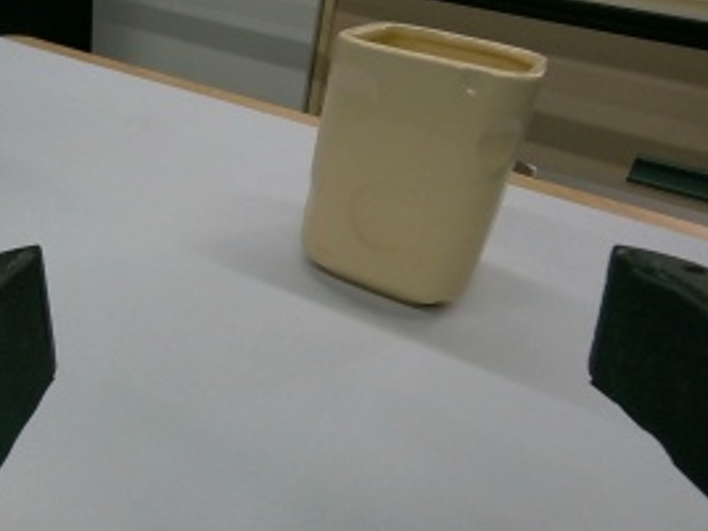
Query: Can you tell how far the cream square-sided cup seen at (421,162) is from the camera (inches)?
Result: 8.9 inches, roughly.
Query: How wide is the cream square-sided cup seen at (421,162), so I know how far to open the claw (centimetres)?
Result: Around 8.0 centimetres, I'd say.
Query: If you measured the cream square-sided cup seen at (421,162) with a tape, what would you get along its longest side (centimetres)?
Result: Around 13.2 centimetres, longest side.
